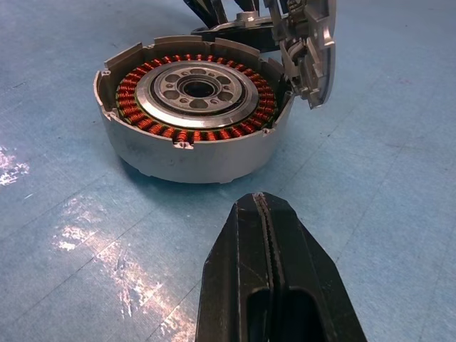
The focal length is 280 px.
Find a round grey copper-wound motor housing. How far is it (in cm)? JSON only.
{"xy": [219, 160], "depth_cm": 11.7}
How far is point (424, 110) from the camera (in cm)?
19.3
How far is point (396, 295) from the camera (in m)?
0.109
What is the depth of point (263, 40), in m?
0.186
